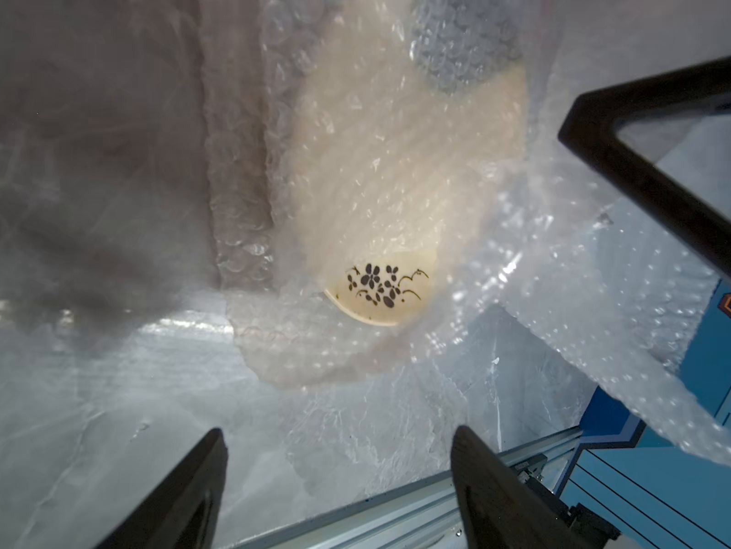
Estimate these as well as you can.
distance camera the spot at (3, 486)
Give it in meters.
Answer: 0.100 meters
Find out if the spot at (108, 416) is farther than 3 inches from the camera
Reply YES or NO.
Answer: YES
